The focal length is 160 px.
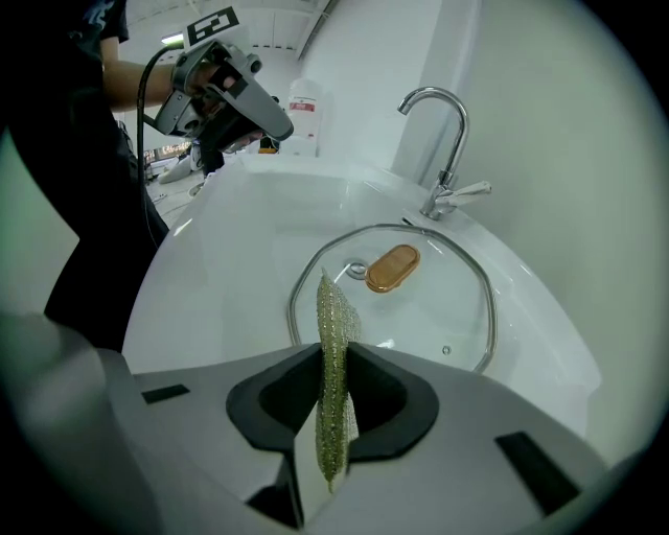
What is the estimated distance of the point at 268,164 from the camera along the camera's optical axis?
1.456 feet

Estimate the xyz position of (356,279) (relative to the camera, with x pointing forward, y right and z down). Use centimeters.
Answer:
(34.9, 4.7, 2.9)

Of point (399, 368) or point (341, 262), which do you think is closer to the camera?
point (399, 368)

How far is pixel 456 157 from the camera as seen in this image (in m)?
0.233

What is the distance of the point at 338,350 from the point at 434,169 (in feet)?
2.153

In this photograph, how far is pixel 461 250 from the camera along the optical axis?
0.232 meters

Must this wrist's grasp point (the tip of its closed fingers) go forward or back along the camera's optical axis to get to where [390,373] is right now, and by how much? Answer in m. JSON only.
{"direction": "back", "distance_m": 0.043}

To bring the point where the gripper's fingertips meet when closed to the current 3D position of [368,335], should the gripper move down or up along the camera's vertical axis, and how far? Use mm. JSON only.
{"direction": "down", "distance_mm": 66}

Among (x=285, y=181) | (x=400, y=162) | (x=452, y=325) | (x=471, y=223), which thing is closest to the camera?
(x=452, y=325)

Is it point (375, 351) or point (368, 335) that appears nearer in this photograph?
point (375, 351)

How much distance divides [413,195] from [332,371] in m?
0.459

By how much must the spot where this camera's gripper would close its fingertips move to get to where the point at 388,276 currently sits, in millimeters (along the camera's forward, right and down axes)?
(60, 64, -42)

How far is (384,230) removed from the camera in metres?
0.316

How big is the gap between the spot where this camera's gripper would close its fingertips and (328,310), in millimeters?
22

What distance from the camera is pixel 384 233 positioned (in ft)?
1.056

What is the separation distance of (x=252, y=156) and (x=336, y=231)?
44.3cm

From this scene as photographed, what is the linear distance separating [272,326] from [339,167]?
0.611 metres

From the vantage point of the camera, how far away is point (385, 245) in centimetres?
37.6

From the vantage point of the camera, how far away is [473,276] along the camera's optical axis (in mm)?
213

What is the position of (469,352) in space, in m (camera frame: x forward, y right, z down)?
(0.195, 0.221, 0.143)

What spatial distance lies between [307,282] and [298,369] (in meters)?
0.221

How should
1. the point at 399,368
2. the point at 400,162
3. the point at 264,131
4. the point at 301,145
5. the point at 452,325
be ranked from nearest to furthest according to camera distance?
the point at 399,368 → the point at 264,131 → the point at 452,325 → the point at 400,162 → the point at 301,145

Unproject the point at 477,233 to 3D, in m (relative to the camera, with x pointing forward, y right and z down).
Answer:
(0.267, 0.301, -0.070)

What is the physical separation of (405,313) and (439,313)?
0.066 meters

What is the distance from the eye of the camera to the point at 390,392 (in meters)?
0.061

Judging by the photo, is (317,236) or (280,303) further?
(317,236)

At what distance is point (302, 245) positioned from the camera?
391mm
